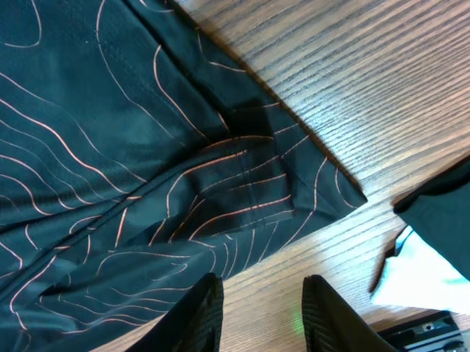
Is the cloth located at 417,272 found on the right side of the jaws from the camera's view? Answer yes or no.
yes
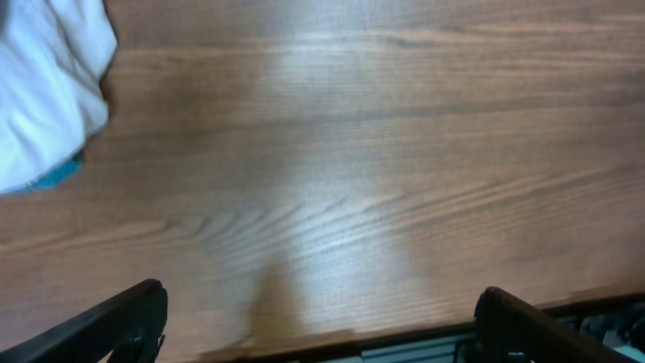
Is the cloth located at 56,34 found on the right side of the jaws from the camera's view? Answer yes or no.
no
